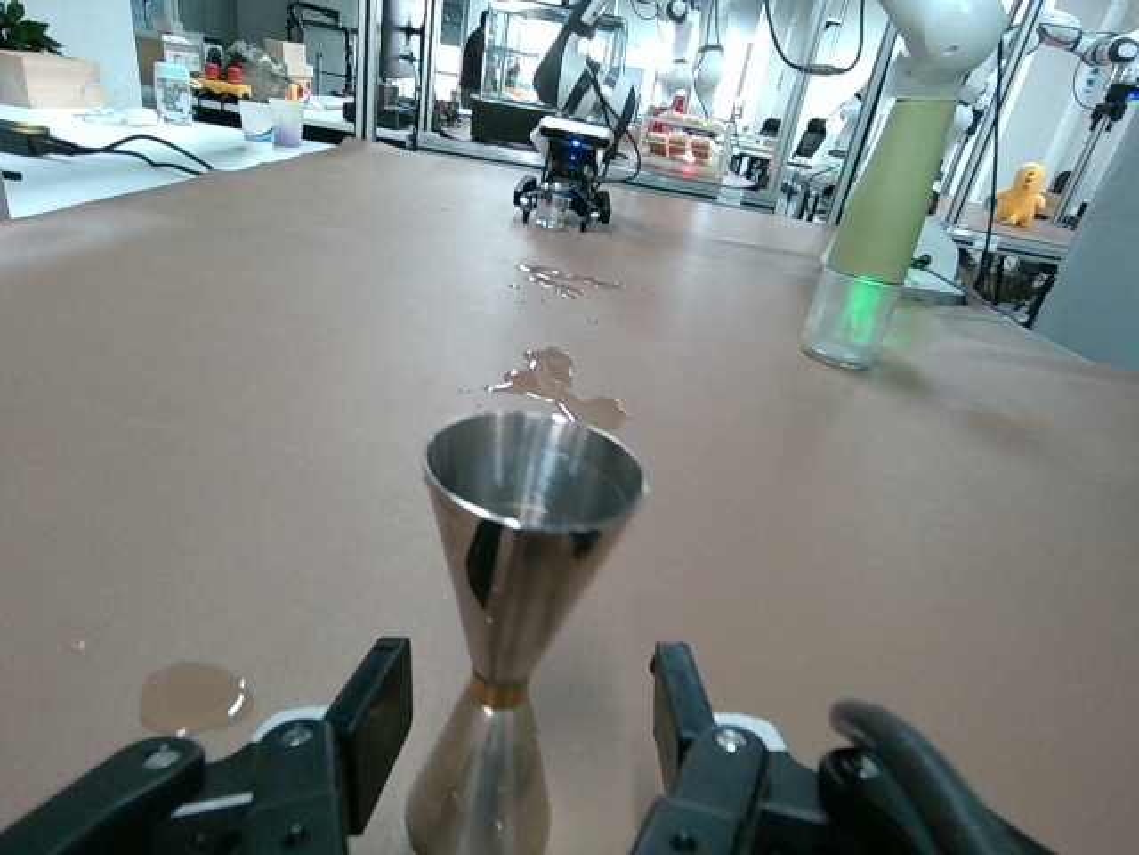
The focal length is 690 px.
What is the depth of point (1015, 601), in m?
0.34
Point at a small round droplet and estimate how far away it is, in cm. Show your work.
Location: (194, 693)
Edges: (141, 698), (251, 698)
Span in pixels = 251 - 141 = 110 px
True span ≈ 3.2 cm
Distance from the camera = focal length * true span / span in pixels = 690 * 3.2 / 110 = 20.1 cm
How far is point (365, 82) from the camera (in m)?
1.57
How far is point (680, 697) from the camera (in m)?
0.13
